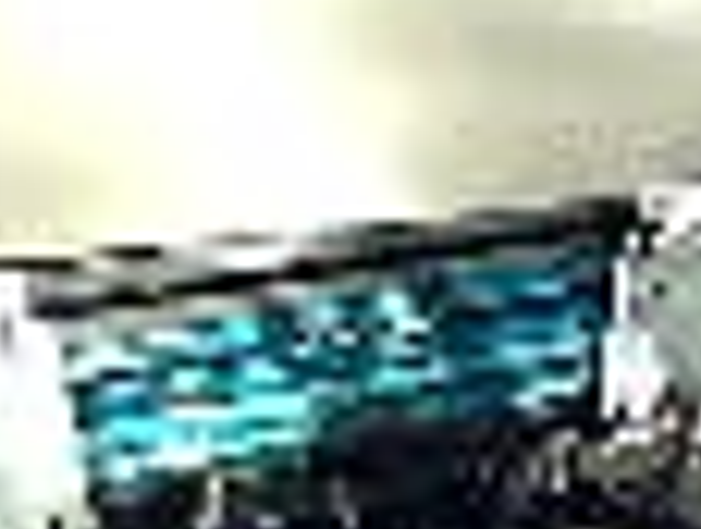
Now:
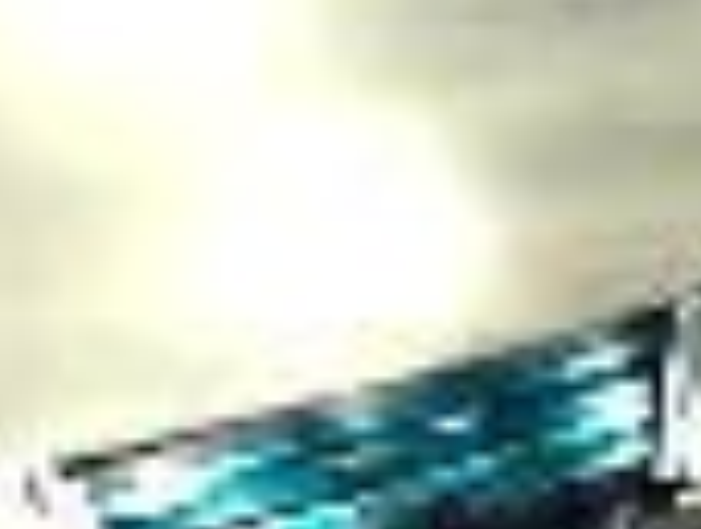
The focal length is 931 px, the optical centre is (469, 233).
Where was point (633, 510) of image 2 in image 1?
[572, 438]
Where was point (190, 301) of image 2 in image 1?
[175, 129]
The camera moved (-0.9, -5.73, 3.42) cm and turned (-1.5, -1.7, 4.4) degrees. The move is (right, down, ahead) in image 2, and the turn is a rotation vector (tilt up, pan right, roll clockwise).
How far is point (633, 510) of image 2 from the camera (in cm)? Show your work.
Same point in image 1: (572, 438)
Lens distortion: too large to triangulate
Estimated depth ≈ 56.6 cm
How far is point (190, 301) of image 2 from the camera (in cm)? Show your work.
Same point in image 1: (175, 129)
Lens distortion: too large to triangulate
Estimated depth ≈ 27.9 cm
